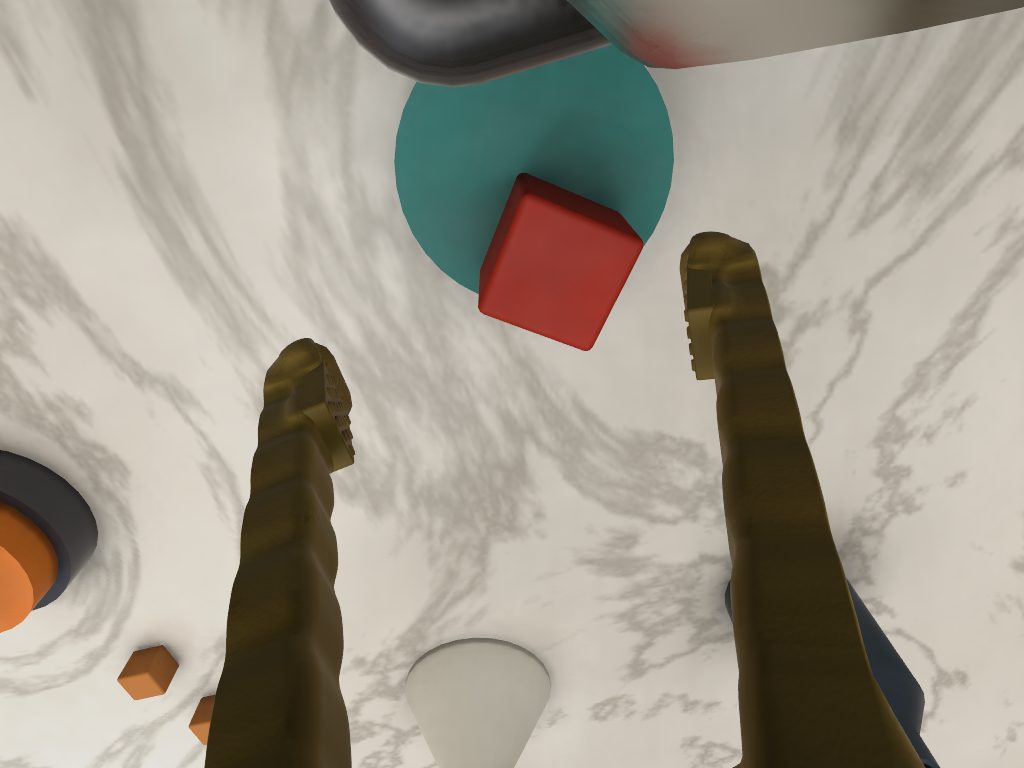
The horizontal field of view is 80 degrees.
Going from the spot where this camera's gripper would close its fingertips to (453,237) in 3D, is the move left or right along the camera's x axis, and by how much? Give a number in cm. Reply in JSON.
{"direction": "left", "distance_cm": 2.3}

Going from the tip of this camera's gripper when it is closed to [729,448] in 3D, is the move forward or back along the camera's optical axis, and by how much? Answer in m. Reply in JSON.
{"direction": "back", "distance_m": 0.080}

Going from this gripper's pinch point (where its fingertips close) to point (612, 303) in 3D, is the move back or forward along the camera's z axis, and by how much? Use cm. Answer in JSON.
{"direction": "forward", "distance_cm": 4.7}

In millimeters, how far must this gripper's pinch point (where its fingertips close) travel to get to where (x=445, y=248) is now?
95

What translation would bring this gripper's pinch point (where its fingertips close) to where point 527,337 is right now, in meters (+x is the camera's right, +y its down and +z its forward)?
(0.010, -0.009, 0.156)

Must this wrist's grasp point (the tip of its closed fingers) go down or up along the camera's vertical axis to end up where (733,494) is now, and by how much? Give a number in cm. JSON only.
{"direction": "down", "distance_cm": 3.1}

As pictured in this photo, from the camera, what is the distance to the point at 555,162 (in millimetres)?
240

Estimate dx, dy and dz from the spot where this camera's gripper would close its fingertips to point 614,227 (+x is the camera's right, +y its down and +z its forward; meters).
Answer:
(0.036, -0.037, 0.036)

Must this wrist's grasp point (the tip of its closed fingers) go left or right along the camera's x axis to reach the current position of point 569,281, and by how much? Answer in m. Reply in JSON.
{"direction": "right", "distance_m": 0.021}

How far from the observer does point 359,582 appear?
1.344ft

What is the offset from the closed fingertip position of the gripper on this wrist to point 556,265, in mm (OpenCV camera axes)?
(17, -25, 39)

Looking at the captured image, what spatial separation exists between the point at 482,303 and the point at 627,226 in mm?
60

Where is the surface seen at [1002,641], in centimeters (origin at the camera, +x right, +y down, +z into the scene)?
(36.7, 19.3, 45.8)

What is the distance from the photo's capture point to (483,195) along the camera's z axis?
0.245m

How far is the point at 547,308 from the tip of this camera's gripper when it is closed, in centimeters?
5.0

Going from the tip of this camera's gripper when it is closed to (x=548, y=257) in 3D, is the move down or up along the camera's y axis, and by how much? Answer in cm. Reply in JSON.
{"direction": "up", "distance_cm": 2.7}

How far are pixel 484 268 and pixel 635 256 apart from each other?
0.061 metres

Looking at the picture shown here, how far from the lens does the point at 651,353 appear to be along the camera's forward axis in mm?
336

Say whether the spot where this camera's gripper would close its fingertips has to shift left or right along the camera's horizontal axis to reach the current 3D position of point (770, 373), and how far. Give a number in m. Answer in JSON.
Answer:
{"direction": "right", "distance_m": 0.046}

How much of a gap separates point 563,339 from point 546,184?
0.060 metres
